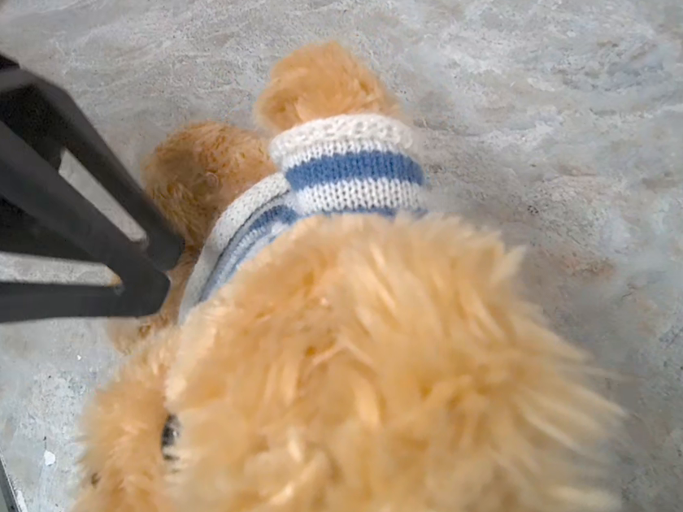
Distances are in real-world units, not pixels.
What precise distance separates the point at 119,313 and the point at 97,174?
55mm

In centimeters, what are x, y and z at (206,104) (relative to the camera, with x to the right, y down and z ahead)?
(-10.1, -10.2, 39.3)

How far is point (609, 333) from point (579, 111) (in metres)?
0.13

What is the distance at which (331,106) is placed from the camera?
0.18 metres

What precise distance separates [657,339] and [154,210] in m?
0.24

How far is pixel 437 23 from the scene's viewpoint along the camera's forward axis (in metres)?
0.40

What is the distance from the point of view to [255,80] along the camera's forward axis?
0.40m

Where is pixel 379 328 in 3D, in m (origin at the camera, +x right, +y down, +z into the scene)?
(0.004, 0.009, 0.075)

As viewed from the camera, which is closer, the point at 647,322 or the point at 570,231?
the point at 647,322

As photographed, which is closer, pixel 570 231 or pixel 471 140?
pixel 570 231

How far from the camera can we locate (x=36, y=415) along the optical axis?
0.997ft

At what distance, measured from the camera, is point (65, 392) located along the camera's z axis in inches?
12.16

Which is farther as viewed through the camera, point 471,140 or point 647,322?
point 471,140

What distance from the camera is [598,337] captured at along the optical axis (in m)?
0.29

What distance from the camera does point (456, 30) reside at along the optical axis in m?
0.39

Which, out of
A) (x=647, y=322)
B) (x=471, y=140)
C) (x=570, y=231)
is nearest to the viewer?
(x=647, y=322)

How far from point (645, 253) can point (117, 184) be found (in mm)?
264

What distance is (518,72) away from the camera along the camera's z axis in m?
0.37

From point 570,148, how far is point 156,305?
26.2cm

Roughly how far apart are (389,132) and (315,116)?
0.03 m

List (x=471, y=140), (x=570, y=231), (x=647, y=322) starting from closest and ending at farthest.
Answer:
(x=647, y=322) < (x=570, y=231) < (x=471, y=140)

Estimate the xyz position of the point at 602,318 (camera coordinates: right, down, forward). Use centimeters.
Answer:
(12.9, 3.0, 29.4)

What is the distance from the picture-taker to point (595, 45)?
0.37 m
